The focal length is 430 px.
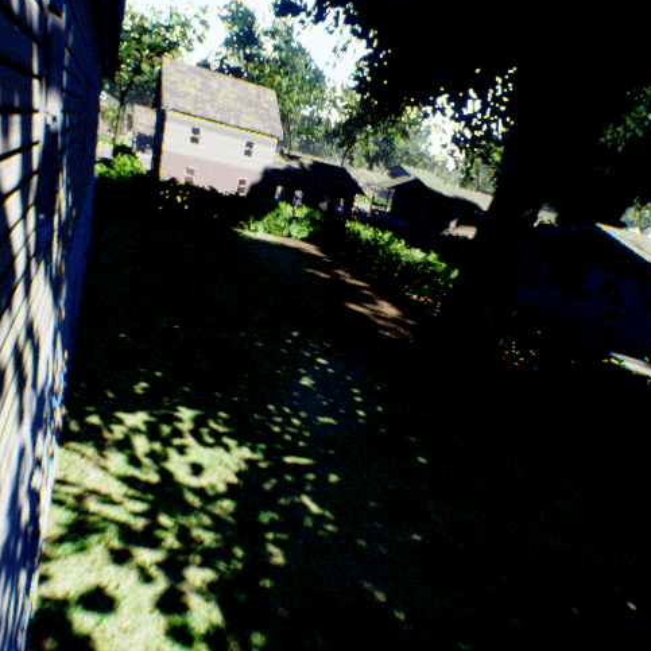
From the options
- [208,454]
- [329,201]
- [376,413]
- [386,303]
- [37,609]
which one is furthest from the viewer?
[329,201]

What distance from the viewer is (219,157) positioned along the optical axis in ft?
127

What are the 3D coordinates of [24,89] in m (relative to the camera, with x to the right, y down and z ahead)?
(-1.37, -1.07, 1.83)

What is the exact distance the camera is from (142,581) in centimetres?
556

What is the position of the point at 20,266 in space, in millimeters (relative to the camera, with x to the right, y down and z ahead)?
(-1580, -309, 2130)

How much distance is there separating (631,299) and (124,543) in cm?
2578

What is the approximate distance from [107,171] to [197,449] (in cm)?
2269

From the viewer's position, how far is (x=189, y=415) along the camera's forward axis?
893 cm

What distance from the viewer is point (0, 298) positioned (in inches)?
68.3

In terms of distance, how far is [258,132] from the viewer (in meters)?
39.2

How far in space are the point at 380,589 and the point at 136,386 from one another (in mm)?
6280

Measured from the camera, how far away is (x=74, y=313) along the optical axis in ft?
29.1

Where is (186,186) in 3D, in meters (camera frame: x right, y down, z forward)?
(-9.03, -9.00, 26.97)

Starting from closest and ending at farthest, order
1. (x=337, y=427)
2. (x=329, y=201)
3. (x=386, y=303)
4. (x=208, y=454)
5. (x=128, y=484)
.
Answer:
(x=128, y=484), (x=208, y=454), (x=337, y=427), (x=386, y=303), (x=329, y=201)

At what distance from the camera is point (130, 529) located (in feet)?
20.3

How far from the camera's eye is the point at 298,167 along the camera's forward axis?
146ft

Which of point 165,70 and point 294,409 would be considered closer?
point 294,409

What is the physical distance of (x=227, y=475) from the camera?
7.68 meters

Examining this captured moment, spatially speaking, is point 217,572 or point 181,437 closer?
point 217,572

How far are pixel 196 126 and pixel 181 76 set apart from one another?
5.43m

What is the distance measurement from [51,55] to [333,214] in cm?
2910

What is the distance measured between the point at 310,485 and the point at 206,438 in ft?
7.23
